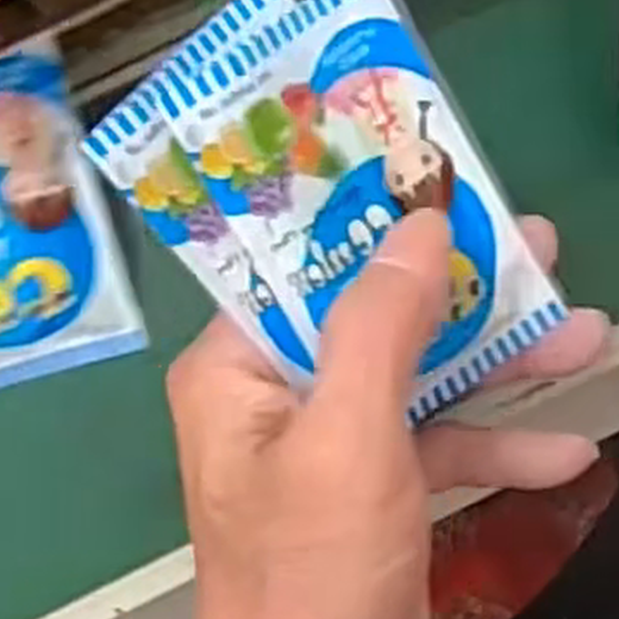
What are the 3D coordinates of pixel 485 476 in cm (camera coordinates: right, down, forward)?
(4.6, 4.4, 30.3)

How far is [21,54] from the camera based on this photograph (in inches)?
13.84

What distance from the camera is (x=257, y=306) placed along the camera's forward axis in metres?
0.279

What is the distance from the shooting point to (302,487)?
251 millimetres

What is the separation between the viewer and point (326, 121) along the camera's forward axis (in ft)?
0.912

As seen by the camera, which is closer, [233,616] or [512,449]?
[233,616]

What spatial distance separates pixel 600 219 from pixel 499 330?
0.104 m

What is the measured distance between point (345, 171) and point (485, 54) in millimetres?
125

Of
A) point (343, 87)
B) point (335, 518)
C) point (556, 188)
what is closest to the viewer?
point (335, 518)

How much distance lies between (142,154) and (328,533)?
94 millimetres

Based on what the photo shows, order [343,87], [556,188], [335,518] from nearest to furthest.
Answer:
[335,518], [343,87], [556,188]

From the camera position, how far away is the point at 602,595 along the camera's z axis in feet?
1.873

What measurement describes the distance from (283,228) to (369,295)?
0.026 m

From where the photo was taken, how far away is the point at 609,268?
387 millimetres

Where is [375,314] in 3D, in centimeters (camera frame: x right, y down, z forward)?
(1.5, 0.1, 26.4)

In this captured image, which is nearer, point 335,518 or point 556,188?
point 335,518

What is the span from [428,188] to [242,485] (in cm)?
8.9

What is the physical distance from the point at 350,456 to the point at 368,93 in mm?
93

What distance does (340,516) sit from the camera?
24.7cm

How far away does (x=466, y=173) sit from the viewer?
0.969ft

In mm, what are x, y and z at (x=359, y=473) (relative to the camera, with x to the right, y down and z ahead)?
(11, 35, 247)

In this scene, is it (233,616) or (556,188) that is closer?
(233,616)

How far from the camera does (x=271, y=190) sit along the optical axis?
0.271 m
